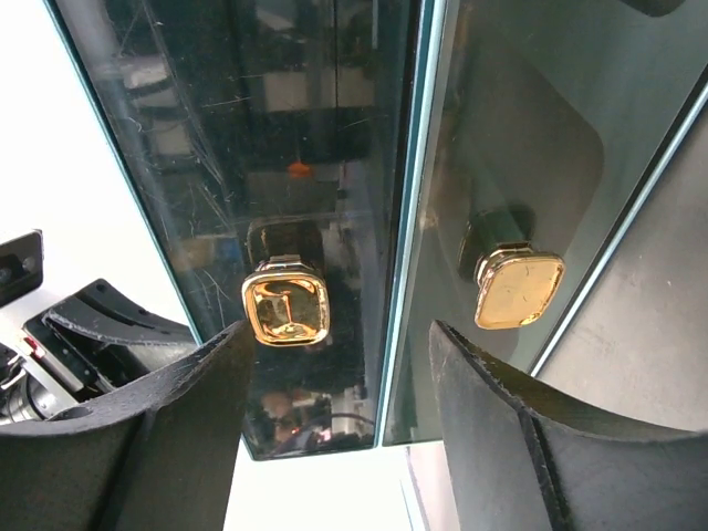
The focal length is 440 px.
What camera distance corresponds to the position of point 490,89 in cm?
11.3

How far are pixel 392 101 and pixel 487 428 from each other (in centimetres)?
8.1

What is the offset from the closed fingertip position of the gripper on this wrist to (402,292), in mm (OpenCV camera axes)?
(22, -11, 17)

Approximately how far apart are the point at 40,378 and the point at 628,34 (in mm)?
326

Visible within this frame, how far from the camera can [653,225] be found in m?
0.141

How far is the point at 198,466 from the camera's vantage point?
0.092 metres

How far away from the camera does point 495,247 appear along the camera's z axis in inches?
6.06

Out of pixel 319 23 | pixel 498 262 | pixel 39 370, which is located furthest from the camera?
pixel 39 370

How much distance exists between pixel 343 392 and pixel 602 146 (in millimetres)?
155

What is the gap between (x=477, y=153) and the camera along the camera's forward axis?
126 mm

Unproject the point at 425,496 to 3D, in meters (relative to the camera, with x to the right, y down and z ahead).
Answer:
(0.092, 0.293, 0.556)

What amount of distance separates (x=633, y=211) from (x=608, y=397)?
0.248ft

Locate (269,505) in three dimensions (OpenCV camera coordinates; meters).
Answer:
(-0.155, 0.432, 0.788)

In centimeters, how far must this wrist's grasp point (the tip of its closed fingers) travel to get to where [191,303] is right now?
5.6

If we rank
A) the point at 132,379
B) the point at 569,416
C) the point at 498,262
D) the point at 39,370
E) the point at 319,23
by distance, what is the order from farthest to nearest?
the point at 132,379 → the point at 39,370 → the point at 498,262 → the point at 319,23 → the point at 569,416

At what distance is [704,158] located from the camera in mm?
120

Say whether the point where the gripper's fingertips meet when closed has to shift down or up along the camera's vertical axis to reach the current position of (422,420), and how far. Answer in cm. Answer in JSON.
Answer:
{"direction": "down", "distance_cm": 7.0}

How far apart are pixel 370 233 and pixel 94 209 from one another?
0.540 m

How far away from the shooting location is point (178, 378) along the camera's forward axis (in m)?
0.091

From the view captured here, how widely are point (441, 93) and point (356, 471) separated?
0.788 metres

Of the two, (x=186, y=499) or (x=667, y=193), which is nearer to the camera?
(x=186, y=499)

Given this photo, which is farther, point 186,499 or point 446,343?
point 446,343

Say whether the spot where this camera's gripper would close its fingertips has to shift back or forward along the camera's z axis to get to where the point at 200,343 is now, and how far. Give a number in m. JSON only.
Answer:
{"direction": "forward", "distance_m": 0.023}

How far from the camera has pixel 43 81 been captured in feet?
1.625

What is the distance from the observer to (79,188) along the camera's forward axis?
1.786 ft

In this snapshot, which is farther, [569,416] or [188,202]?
[188,202]

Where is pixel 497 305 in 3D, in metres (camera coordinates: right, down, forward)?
(0.051, 0.013, 0.153)
